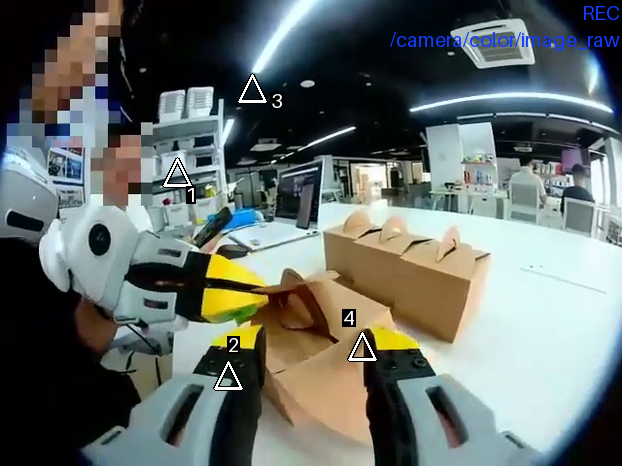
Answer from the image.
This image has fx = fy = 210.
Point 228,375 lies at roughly 0.06 m from the camera.
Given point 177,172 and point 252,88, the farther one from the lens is point 252,88.
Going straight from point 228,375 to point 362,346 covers 0.09 m.
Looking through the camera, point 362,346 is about 0.12 m away.
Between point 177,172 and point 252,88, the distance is 1.99 m.
